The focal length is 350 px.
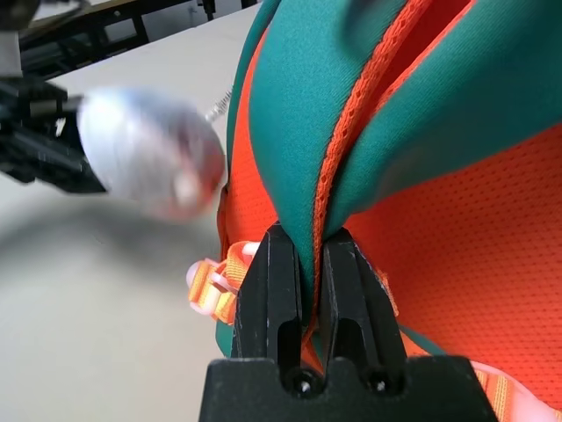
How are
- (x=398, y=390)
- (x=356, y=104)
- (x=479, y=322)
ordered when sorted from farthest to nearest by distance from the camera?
(x=479, y=322)
(x=356, y=104)
(x=398, y=390)

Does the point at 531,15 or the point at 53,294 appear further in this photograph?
the point at 53,294

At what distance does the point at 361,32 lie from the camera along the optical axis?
8.3 cm

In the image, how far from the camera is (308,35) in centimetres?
9.3

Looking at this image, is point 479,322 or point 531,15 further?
point 479,322

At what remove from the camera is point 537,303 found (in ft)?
0.462

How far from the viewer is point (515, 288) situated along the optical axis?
0.467 feet

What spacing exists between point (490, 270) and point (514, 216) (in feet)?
0.079

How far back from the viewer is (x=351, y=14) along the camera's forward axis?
84mm

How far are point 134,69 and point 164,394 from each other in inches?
24.02

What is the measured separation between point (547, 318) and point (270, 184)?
0.423 ft

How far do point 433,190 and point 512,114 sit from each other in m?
0.060

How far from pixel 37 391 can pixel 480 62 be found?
0.309 metres

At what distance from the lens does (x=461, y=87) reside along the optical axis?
0.078 m

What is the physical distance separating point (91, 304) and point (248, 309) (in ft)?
0.853

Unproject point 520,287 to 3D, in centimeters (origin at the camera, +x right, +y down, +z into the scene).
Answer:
(10.0, 3.2, 14.1)

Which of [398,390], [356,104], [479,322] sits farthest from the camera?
[479,322]

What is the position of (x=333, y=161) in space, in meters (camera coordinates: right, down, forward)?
(0.015, -0.013, 0.092)

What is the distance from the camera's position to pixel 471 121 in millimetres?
89

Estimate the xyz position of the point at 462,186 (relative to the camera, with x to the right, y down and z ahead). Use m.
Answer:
(0.076, -0.009, 0.143)

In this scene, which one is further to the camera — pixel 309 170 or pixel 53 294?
pixel 53 294

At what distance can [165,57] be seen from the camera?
2.305 ft

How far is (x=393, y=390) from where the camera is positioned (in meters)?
0.063
